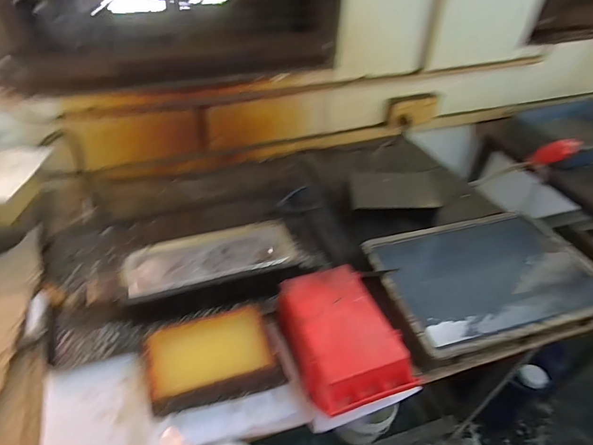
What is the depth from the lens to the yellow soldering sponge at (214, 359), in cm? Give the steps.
Edge pixels: (146, 378), (274, 345)
True size across the view ≈ 22.6 cm
Apparent size = sqrt((274 - 146)^2 + (378 - 345)^2) = 132 px
Focal length ≈ 380 px
Depth = focal length * true size / apparent size = 380 * 22.6 / 132 = 65.1 cm
